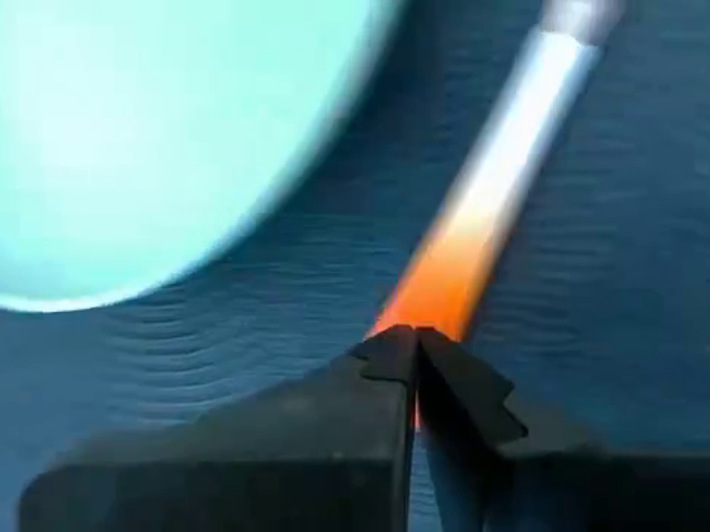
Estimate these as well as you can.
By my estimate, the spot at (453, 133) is 11.4 cm from the camera.
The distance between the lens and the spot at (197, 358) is 14.5 cm.
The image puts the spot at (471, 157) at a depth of 11.2 cm.
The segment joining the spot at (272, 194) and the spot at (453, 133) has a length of 4.8 cm.
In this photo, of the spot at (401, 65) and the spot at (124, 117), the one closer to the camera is the spot at (401, 65).
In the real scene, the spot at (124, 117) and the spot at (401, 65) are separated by 8.0 cm, point to point.
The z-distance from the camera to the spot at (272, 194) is 12.6 cm.
